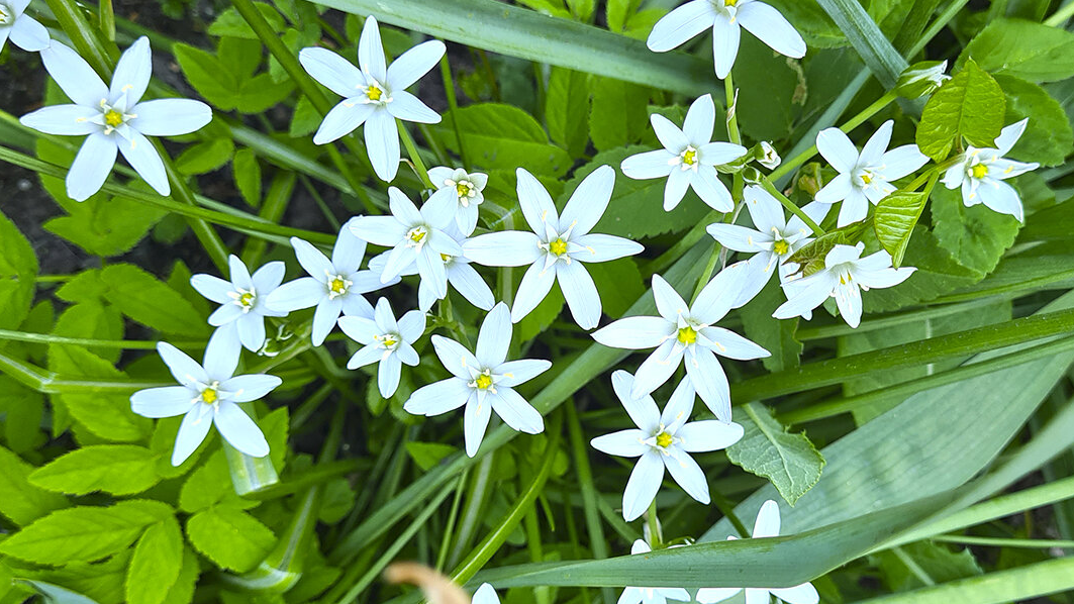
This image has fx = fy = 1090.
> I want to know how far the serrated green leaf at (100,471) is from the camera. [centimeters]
25.4 cm
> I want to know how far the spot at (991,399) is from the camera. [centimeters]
28.1 cm
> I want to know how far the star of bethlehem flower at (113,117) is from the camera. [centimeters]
22.4 cm
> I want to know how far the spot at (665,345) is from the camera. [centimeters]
22.9 cm
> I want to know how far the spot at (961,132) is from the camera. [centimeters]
21.4 cm
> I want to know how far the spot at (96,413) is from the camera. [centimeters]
25.7 cm
